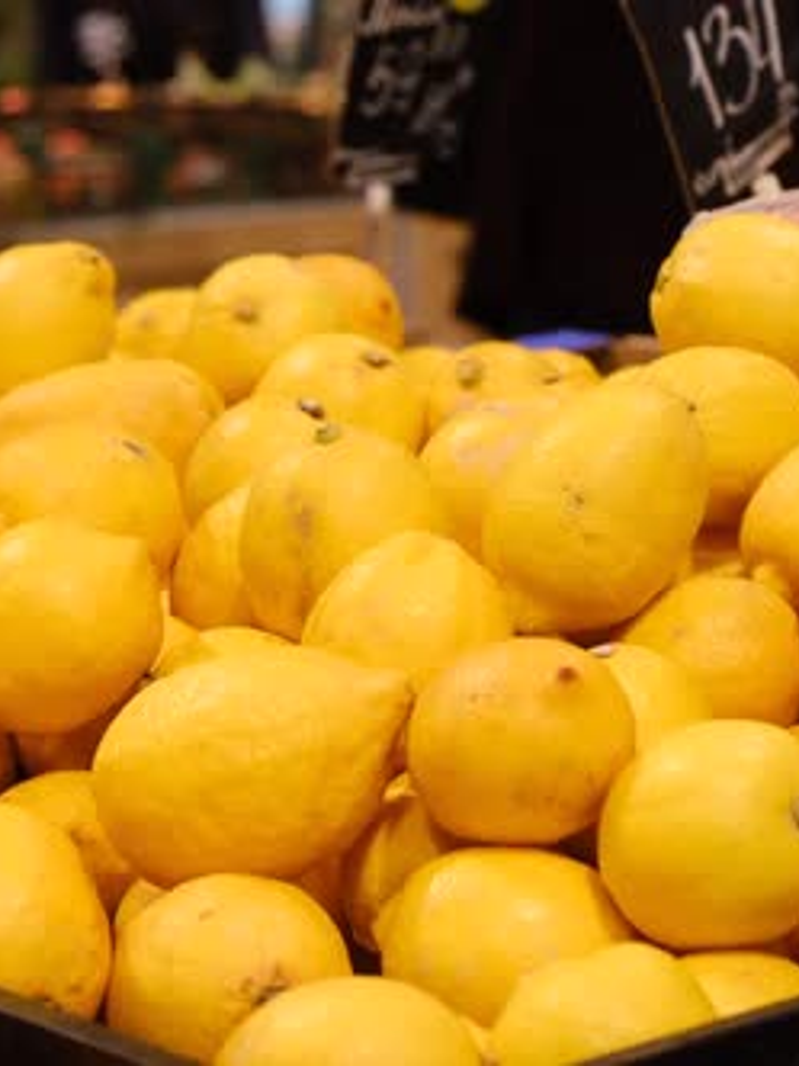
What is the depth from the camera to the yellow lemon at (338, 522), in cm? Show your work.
Edges: (245, 596), (425, 469)
Actual size across the line of sight ≈ 11.9 cm
Size in pixels = √((425 - 245)² + (596 - 469)²) = 220 px
Focal length ≈ 2280 px
Depth = focal length · actual size / size in pixels = 2280 · 11.9 / 220 = 123.3 cm
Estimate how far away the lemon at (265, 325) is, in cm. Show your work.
Edges: (188, 364), (311, 273)
Actual size across the line of sight ≈ 10.9 cm
Size in pixels = √((311 - 188)² + (364 - 273)²) = 153 px
Depth = focal length · actual size / size in pixels = 2280 · 10.9 / 153 = 162.4 cm
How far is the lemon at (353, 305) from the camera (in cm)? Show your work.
Edges: (332, 253), (392, 348)
Actual size across the line of sight ≈ 8.7 cm
Size in pixels = √((392 - 332)² + (348 - 253)²) = 112 px
Depth = focal length · actual size / size in pixels = 2280 · 8.7 / 112 = 177.1 cm
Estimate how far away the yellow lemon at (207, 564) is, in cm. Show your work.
Edges: (238, 486), (241, 626)
Actual size across the line of sight ≈ 8.1 cm
Size in pixels = √((241 - 238)² + (626 - 486)²) = 140 px
Depth = focal length · actual size / size in pixels = 2280 · 8.1 / 140 = 131.9 cm
